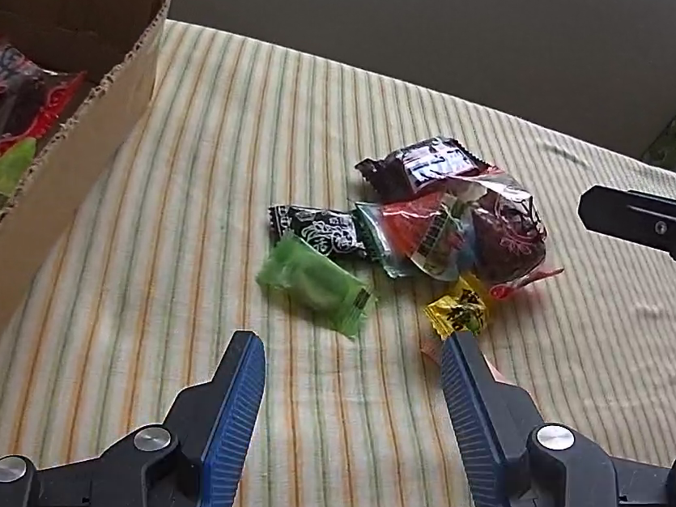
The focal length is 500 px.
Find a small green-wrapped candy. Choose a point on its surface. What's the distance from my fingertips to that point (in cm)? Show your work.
Where the fingertips would meet: pixel (352, 345), depth ≈ 13.1 cm
Small green-wrapped candy: pixel (315, 287), depth ≈ 19.5 cm
Ahead = object depth − fingertip depth = 19.5 − 13.1 = 6.4 cm
Right of the fingertips ≈ -1.5 cm
Down from the fingertips ≈ -0.7 cm
Straight-line distance = √(ahead² + right² + down²) = √(6.4² + (-1.5)² + (-0.7)²) = 6.6 cm
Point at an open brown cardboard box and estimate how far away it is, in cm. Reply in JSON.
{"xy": [56, 196], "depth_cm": 14.2}
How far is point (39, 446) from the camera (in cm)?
12.0
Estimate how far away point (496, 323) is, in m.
0.225
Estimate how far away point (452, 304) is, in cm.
20.8
